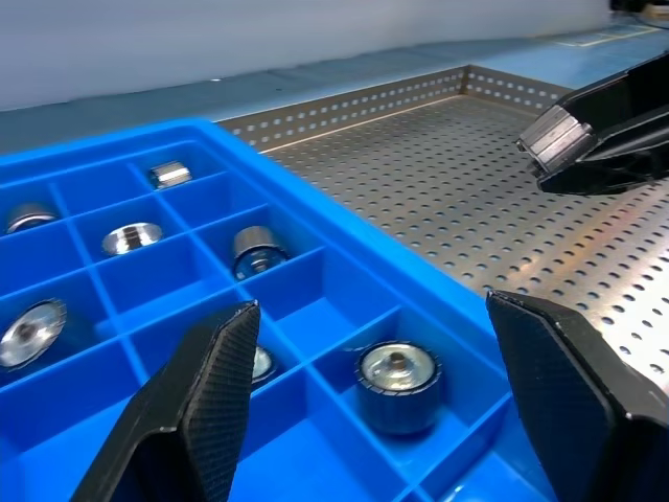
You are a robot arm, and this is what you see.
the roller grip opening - 3 cm.
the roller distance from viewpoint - 16 cm.
